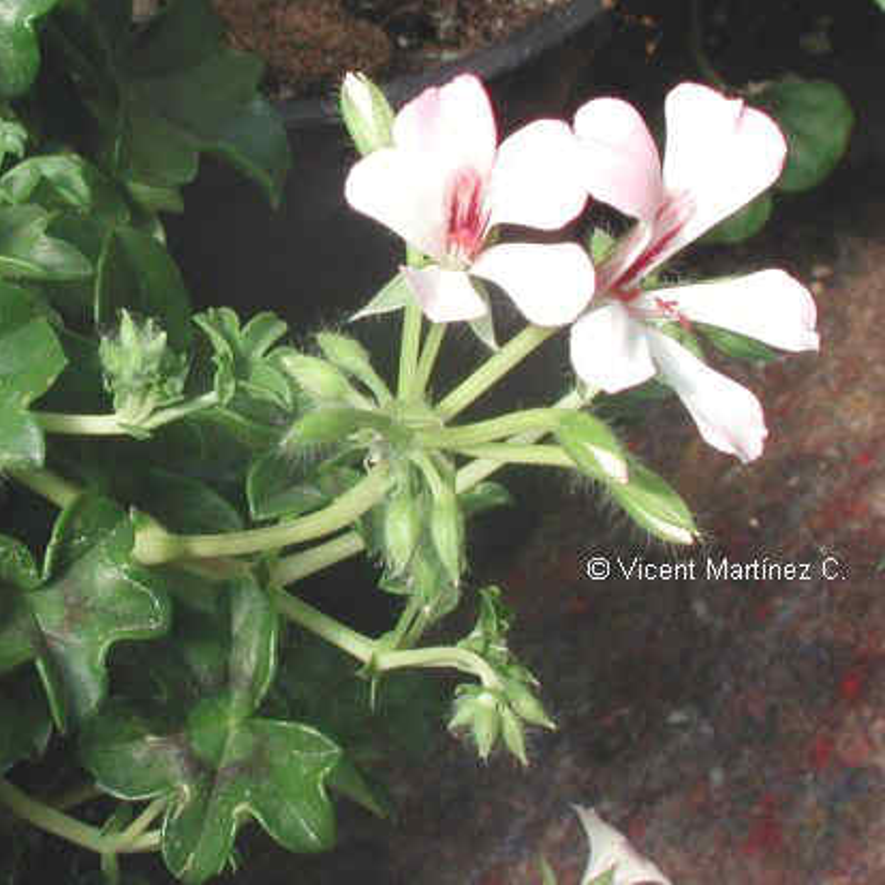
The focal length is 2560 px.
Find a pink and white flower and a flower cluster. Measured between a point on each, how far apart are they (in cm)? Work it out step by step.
Pink and white flower: at (663, 225), depth ≈ 35.3 cm
Flower cluster: at (561, 276), depth ≈ 33.5 cm
Offset across the image ≈ 1.8 cm
Depth offset = 35.3 - 33.5 = 1.8 cm
Straight-line distance = √(offset across the image² + depth offset²) = √(1.8² + 1.8²) = 2.5 cm
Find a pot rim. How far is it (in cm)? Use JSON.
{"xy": [479, 56], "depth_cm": 51.3}
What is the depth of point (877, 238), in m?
0.679
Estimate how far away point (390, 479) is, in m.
0.355
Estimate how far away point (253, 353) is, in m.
0.382
